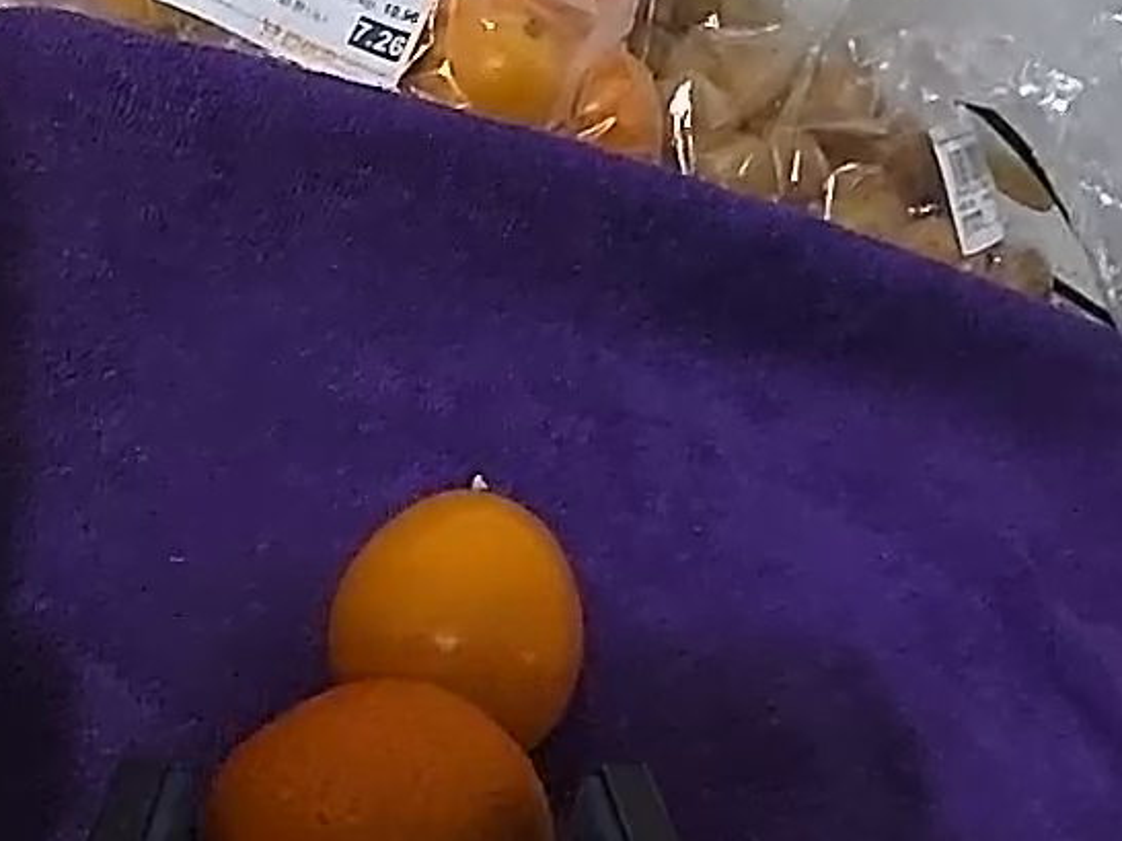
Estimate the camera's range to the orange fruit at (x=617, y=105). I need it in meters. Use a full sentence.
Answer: In camera coordinates, the orange fruit at (x=617, y=105) has a depth of 0.278 m.
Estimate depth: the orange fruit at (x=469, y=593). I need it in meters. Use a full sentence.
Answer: The orange fruit at (x=469, y=593) has a depth from the camera of 0.150 m.
